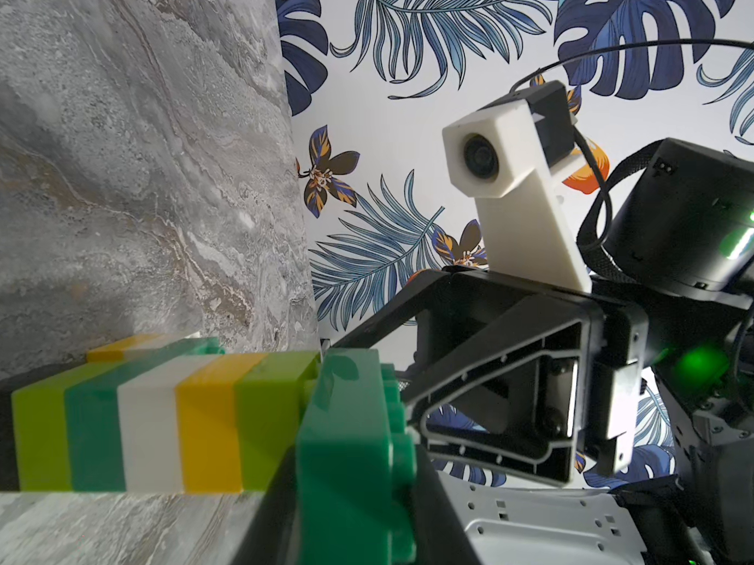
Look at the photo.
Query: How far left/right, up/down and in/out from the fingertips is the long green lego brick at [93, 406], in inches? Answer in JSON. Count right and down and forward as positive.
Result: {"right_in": -3.1, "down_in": -0.1, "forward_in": 0.7}
